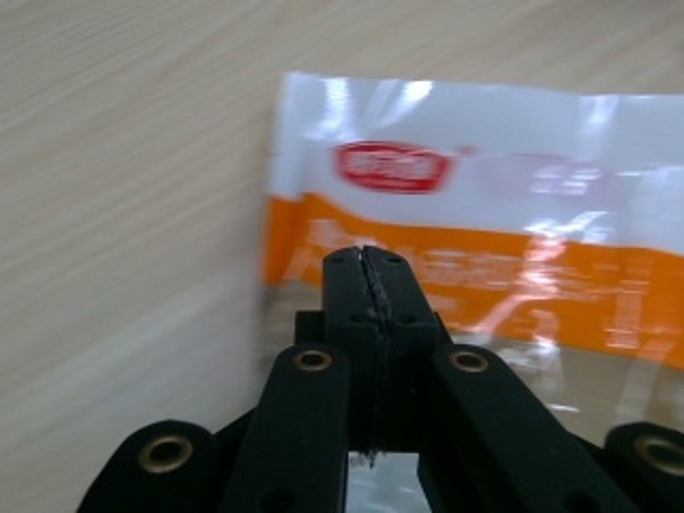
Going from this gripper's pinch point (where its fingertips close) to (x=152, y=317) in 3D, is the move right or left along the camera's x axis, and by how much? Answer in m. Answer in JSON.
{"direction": "left", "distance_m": 0.078}

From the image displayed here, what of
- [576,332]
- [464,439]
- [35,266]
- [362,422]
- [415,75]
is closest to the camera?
[464,439]

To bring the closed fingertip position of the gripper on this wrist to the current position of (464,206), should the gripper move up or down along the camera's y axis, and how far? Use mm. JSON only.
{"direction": "up", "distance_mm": 26}

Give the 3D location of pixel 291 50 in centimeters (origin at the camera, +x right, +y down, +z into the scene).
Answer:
(-2.6, -10.4, 23.3)

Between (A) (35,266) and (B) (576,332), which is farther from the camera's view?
(A) (35,266)

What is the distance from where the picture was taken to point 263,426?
0.187ft

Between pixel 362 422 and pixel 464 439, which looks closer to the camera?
pixel 464 439

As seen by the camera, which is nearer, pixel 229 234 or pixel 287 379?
pixel 287 379

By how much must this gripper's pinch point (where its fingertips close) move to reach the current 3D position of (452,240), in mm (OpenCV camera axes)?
(34, -13, 51)

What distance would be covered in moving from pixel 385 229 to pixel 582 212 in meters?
0.070

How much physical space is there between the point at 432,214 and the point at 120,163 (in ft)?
0.459

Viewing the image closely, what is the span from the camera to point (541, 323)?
0.522 ft

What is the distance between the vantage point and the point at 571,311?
0.160 metres

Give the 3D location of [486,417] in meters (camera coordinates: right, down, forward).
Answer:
(0.018, 0.021, 0.060)

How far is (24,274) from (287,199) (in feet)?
0.376

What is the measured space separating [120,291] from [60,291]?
2.5 centimetres

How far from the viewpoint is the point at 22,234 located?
0.626ft

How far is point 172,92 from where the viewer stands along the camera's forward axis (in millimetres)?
222

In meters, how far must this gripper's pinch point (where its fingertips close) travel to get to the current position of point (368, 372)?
0.036

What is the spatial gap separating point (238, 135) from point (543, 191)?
131 mm

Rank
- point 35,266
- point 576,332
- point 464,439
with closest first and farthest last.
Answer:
point 464,439 → point 576,332 → point 35,266

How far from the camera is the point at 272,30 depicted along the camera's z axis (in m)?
0.238

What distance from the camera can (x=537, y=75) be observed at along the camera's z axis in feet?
0.742

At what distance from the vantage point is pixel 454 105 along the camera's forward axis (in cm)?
18.9

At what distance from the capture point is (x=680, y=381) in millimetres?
169

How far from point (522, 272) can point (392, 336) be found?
9.7cm

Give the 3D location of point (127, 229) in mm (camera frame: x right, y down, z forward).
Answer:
(-91, -11, 192)
